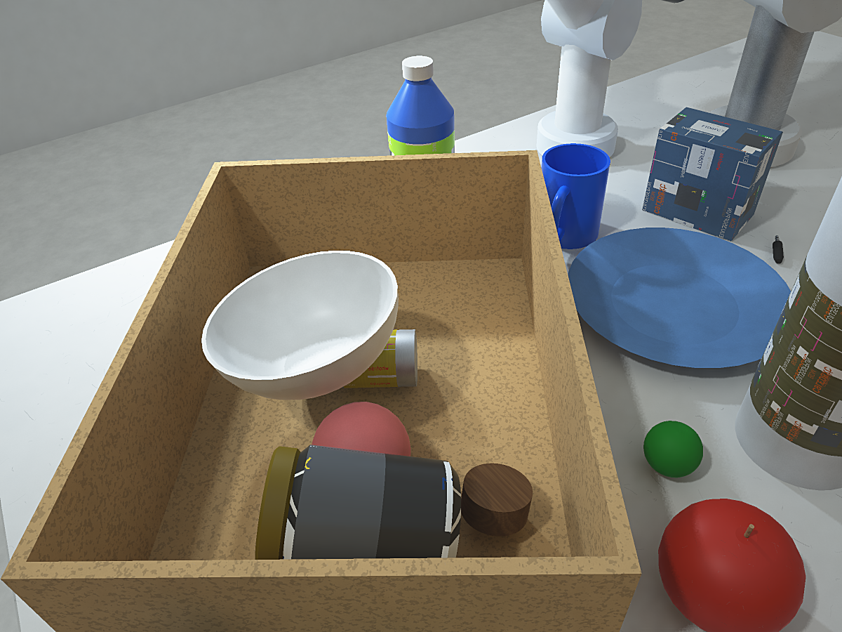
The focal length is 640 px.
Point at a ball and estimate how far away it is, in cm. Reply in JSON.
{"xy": [673, 449], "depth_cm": 44.0}
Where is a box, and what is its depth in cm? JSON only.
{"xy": [709, 171], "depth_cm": 64.1}
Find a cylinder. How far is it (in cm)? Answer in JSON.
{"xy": [496, 499], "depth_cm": 41.1}
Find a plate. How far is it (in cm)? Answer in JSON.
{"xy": [678, 296], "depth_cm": 60.2}
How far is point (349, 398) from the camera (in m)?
0.530
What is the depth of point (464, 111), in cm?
260.1
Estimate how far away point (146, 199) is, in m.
2.213
